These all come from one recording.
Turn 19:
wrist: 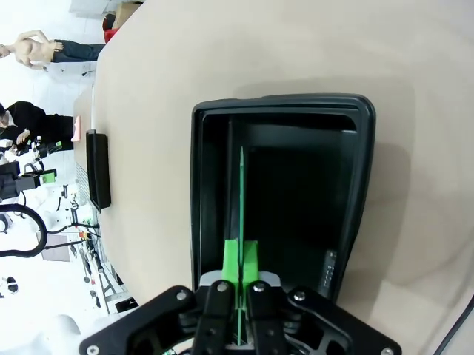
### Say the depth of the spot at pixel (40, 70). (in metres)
approx. 2.24 metres

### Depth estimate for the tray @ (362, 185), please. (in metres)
approx. 0.11 metres

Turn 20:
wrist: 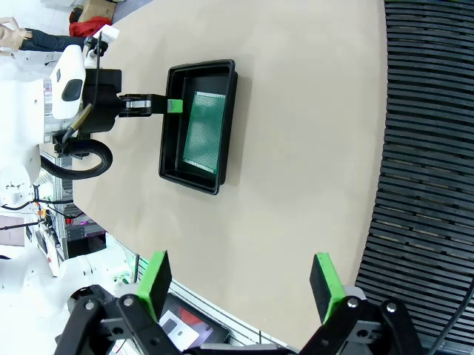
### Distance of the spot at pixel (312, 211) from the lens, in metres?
approx. 0.31 metres

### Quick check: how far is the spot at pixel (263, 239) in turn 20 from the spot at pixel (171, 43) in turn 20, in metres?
approx. 0.40 metres

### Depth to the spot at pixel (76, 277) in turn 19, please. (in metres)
approx. 2.63 metres

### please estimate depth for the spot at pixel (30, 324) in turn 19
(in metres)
approx. 2.21 metres

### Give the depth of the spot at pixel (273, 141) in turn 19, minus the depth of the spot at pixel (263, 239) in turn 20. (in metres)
-0.18 metres

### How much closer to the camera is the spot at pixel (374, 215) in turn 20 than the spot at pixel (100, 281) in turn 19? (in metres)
1.36 metres

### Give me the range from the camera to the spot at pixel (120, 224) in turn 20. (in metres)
approx. 0.62 metres

